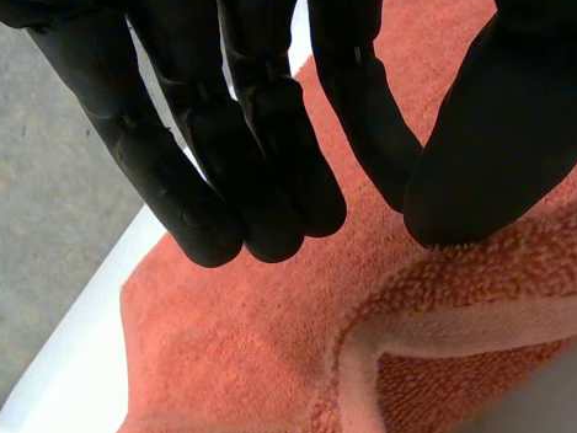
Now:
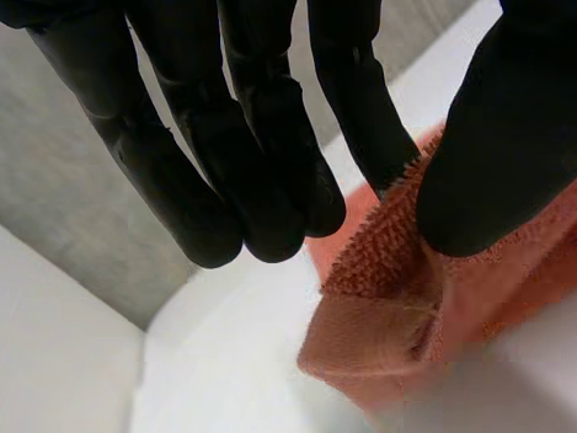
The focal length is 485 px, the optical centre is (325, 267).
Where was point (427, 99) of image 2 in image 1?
hidden
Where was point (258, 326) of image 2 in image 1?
[81, 404]
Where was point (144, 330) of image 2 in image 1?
out of view
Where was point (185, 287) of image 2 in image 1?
[30, 366]
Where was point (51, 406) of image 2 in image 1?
out of view
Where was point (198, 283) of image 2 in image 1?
[41, 360]
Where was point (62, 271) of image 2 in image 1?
out of view
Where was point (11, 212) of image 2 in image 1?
out of view
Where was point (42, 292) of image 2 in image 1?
out of view
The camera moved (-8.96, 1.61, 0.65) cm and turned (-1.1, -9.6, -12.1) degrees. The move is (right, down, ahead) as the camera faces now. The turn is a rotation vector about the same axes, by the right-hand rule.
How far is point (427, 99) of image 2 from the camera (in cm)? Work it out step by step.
In image 1: hidden, so can't triangulate
Depth ≈ 52.7 cm
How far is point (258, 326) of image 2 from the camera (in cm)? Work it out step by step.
In image 1: (81, 404)
Lens distortion: small
Corrected for the turn = (81, 404) rotated by (1.1, 9.6, 12.1) degrees = (156, 343)
Disparity in x = 156 - 258 = -102 px
Pixels from centre = 156 - 325 = -169 px
Depth = (focal length × move right - pixels from centre × move ahead) / disparity = (485 × (-8.96) - (-169) × 0.65) / (-102) = (-4345.6 - (-109.85)) / (-102) = -4235.75 / (-102) = 41.5 cm
